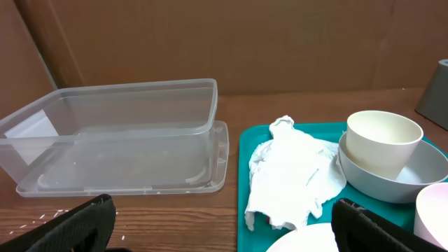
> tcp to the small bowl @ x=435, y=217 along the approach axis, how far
Something like 0.098 m.
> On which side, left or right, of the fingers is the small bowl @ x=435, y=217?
For the small bowl @ x=435, y=217, it's right.
